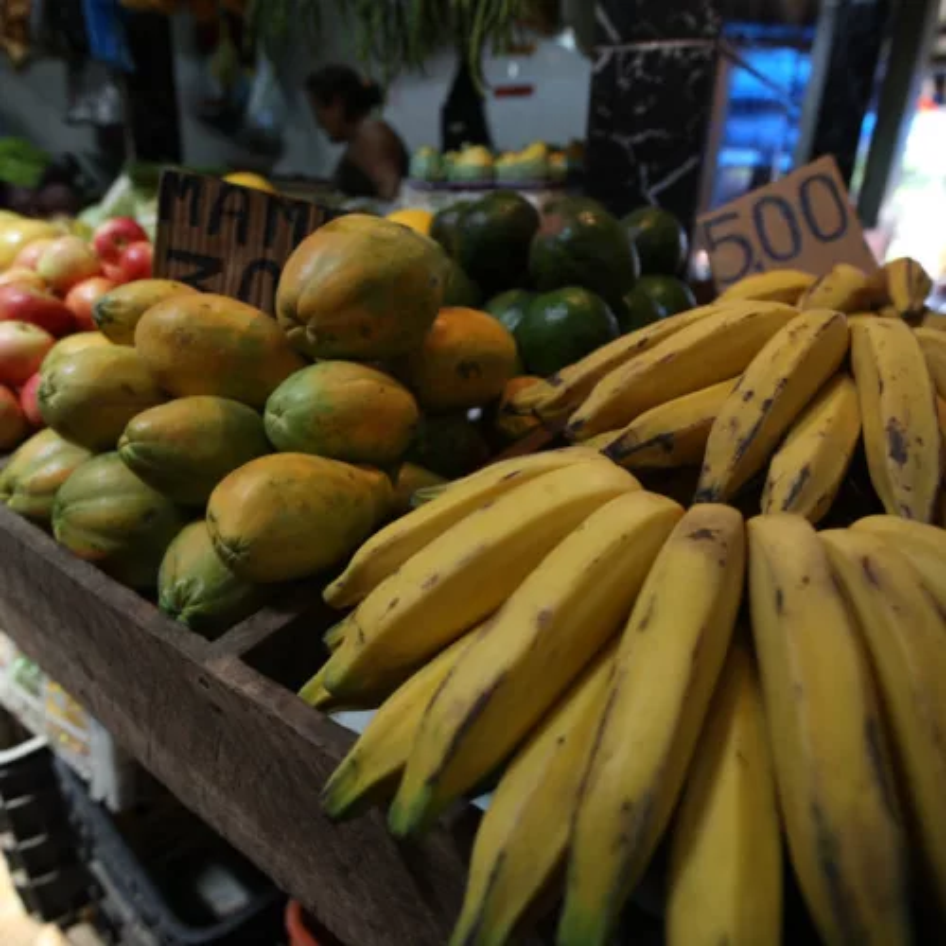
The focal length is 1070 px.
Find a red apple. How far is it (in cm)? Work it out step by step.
Position in the image: (67, 263)
Opposite edges: (40, 275), (93, 252)
Apparent size = √((93 − 40)² + (275 − 252)²) = 58 px
Real size ≈ 7.6 cm
Distance = focal length × real size / apparent size = 1070 × 7.6 / 58 = 140.2 cm
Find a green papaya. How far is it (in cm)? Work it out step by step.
Position in the image: (192, 445)
Opposite edges: (122, 458), (263, 430)
Apparent size = √((263 − 122)² + (458 − 430)²) = 144 px
Real size ≈ 12.3 cm
Distance = focal length × real size / apparent size = 1070 × 12.3 / 144 = 91.4 cm
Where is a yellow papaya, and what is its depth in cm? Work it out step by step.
Position in the image: (294, 515)
Opposite edges: (210, 534), (390, 494)
Apparent size = √((390 − 210)² + (534 − 494)²) = 184 px
Real size ≈ 14.9 cm
Distance = focal length × real size / apparent size = 1070 × 14.9 / 184 = 86.6 cm
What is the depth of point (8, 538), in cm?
101.0
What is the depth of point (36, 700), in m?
1.369
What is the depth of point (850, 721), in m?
0.629
